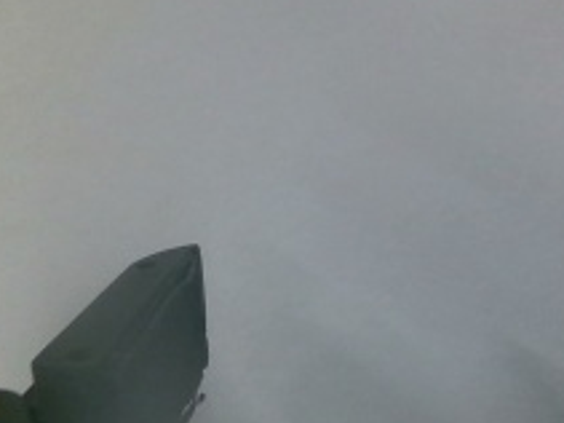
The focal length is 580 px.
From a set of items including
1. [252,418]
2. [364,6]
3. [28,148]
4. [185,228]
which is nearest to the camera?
[252,418]

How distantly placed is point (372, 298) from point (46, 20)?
0.143m

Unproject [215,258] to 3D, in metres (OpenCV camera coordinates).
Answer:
(-0.015, 0.011, 0.141)

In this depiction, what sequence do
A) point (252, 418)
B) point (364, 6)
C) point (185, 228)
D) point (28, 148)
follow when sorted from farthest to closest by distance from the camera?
point (364, 6)
point (28, 148)
point (185, 228)
point (252, 418)

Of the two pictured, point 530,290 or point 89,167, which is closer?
point 530,290

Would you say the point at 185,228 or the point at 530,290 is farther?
the point at 185,228

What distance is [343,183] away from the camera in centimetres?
15.0

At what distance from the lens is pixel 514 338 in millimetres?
120

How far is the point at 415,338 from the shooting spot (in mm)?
123

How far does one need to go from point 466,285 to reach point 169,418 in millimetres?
78

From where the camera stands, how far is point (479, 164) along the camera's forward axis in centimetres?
14.8

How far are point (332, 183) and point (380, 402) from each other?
0.058 m

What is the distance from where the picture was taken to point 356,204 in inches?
5.72

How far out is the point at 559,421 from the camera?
109 mm

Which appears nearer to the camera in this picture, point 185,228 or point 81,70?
point 185,228

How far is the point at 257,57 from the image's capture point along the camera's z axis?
18.0 cm

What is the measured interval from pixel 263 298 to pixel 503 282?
5.5cm

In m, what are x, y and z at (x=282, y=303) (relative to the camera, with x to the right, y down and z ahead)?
(0.000, 0.021, 0.132)

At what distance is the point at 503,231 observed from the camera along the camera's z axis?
5.35 inches

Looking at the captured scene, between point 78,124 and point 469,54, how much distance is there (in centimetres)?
11.5

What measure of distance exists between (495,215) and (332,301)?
4.6 centimetres

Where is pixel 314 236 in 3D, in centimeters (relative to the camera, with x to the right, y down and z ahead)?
(0.8, 0.6, 14.1)

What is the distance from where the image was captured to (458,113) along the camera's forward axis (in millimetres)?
159
